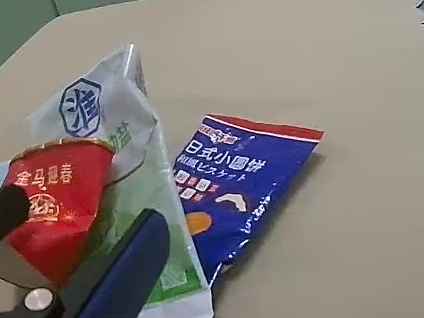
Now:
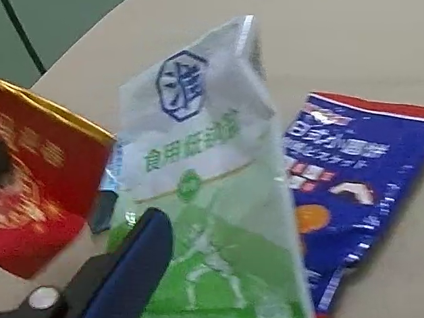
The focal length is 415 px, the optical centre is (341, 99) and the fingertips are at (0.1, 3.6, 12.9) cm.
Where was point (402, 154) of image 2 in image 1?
[277, 169]
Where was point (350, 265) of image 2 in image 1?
[229, 262]
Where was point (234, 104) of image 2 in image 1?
[124, 118]
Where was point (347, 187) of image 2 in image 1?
[229, 197]
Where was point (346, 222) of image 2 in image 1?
[226, 227]
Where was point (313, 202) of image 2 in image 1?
[200, 210]
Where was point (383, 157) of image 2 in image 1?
[261, 171]
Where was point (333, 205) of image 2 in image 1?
[216, 212]
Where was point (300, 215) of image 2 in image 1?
[189, 220]
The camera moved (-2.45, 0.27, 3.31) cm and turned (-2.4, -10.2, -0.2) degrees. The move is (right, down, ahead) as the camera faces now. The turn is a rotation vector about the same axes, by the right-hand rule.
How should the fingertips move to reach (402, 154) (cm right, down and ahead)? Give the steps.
Same point in image 1: (277, 169)
Lens distortion: small
Without the rotation = (277, 169) rotated by (2.4, 10.2, 0.2) degrees = (351, 150)
Disparity in x = 351 - 402 = -51 px
Pixels from centre = 351 - 341 = 10 px
Depth = (focal length × move right - pixels from centre × move ahead) / disparity = (415 × (-2.45) - 10 × 3.31) / (-51) = (-1016.75 - 33.1) / (-51) = -1049.85 / (-51) = 20.6 cm
Right of the camera = (x - centre x) × depth / focal length = (402 - 341) × 20.6 / 415 = 3.0 cm
Down from the camera = (y - centre y) × depth / focal length = (154 - 99) × 20.6 / 415 = 2.7 cm
From the fingertips = (right, down, depth) - fingertips = (3.0, 2.7, 20.6) - (0.1, 3.6, 12.9) = (2.9, -0.9, 7.7) cm
Would closing now pinch that exact spot? no
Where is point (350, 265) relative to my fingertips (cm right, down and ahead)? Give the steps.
Same point in image 1: (229, 262)
Lens distortion: too large to triangulate
Depth ≈ 16.2 cm
Right of the camera ≈ 0.4 cm
Down from the camera ≈ 6.9 cm
From the fingertips = (right, down, depth) - fingertips = (0.4, 6.9, 16.2) - (0.1, 3.6, 12.9) = (0.3, 3.3, 3.3) cm
Would closing now pinch that exact spot? no
